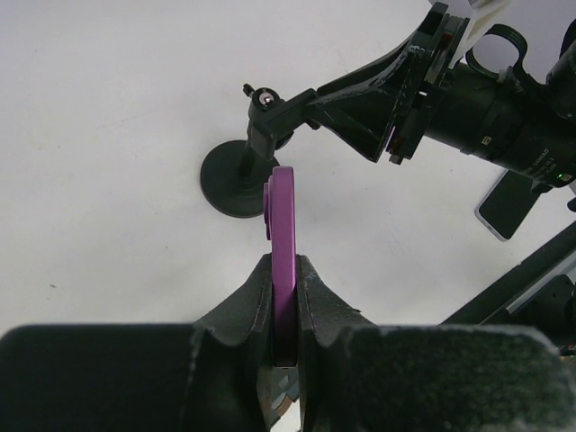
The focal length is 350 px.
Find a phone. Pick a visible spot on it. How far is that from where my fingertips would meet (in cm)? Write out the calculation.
Where the fingertips would meet: at (286, 262), depth ≈ 14.9 cm
Phone: at (510, 200), depth ≈ 59.1 cm
Ahead = object depth - fingertip depth = 59.1 - 14.9 = 44.2 cm
Right of the fingertips ≈ 37.4 cm
Down from the fingertips ≈ -5.3 cm
Total distance = √(ahead² + right² + down²) = √(44.2² + 37.4² + (-5.3)²) = 58.1 cm
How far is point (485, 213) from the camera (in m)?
0.57
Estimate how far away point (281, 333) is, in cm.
10.9
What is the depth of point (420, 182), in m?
0.56
